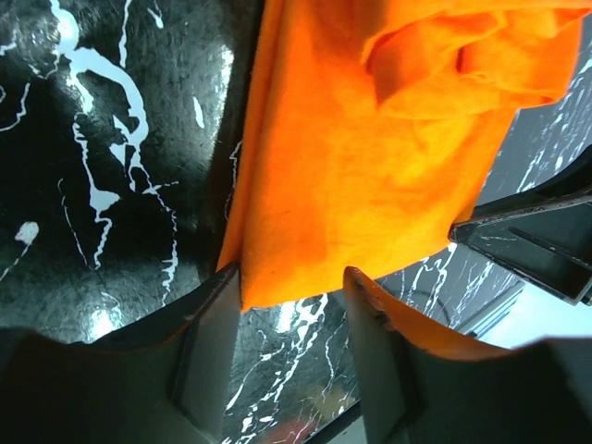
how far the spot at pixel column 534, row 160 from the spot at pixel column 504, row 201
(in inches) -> 5.3
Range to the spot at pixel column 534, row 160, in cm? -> 36.0
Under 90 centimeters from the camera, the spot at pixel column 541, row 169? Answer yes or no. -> Yes.
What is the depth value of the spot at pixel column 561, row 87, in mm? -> 180
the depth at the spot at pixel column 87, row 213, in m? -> 0.107
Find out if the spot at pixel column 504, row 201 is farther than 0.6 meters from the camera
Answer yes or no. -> No.
